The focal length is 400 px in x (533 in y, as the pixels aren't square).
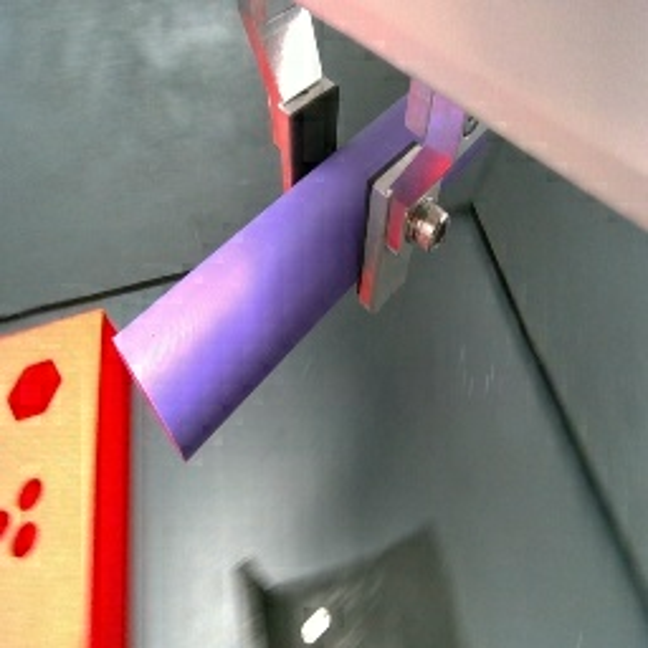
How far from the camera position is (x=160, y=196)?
34.4 cm

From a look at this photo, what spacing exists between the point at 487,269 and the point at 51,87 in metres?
0.384

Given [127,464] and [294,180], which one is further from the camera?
[127,464]

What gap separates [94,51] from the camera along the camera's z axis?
0.319m

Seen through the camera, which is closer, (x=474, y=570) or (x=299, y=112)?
(x=299, y=112)

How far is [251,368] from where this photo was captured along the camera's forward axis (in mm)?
121

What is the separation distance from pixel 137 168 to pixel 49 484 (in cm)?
20.1

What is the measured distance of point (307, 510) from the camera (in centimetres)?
27.2

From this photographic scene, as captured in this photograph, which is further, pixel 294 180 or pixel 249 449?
pixel 249 449

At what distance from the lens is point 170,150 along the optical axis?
13.28 inches

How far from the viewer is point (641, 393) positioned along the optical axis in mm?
249

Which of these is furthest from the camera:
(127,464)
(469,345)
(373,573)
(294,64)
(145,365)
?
(469,345)

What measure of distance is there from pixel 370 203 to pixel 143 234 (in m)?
0.282

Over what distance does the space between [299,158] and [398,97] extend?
23.3cm

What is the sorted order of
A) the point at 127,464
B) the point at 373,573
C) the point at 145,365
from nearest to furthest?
the point at 145,365 → the point at 373,573 → the point at 127,464

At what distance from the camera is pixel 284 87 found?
137 millimetres

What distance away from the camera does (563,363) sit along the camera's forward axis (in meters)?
0.285

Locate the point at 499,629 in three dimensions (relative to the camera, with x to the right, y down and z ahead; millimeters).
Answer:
(110, 136, 235)

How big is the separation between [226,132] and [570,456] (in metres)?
0.326

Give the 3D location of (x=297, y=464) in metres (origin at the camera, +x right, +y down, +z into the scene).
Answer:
(-0.014, 0.074, 0.286)

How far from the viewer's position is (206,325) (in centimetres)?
11.2

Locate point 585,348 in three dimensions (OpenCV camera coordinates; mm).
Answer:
(190, 11, 276)

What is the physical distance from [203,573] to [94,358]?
0.438ft
